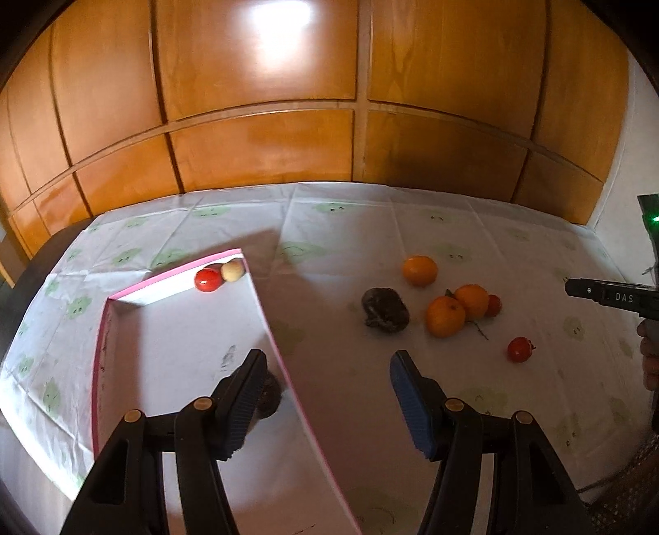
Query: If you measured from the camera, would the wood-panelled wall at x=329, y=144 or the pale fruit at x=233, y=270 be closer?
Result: The pale fruit.
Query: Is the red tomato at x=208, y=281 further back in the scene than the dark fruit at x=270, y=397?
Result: Yes.
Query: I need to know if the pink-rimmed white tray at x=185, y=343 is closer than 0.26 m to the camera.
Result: Yes.
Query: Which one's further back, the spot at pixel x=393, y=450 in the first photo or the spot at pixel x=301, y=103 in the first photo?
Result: The spot at pixel x=301, y=103 in the first photo.
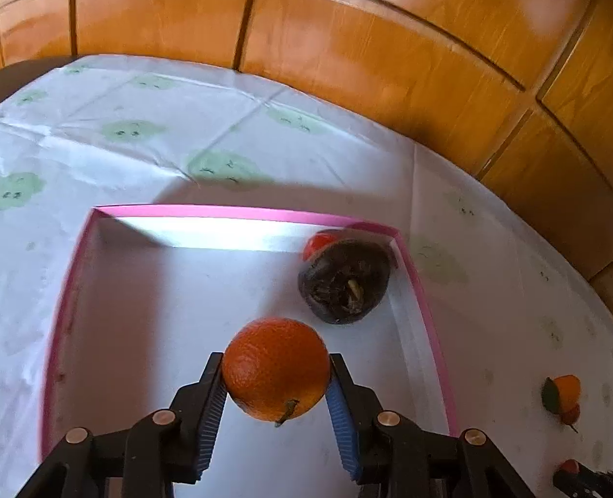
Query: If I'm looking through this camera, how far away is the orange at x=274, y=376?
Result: 0.087 m.
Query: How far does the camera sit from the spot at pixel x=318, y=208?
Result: 0.221 m.
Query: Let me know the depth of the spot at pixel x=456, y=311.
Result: 0.208 m.
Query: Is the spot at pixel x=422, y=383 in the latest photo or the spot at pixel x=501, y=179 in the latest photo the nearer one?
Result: The spot at pixel x=422, y=383 in the latest photo.
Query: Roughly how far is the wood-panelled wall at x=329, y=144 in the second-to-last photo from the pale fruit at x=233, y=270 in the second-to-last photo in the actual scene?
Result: 0.303 m.
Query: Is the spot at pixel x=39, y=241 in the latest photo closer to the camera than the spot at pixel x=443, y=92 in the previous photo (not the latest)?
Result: Yes.
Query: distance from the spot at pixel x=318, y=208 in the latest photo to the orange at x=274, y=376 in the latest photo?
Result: 0.152 m.
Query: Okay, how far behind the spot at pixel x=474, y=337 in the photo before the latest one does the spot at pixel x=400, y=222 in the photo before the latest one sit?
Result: 0.132 m.
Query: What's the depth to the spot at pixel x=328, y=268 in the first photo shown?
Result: 0.284 m.
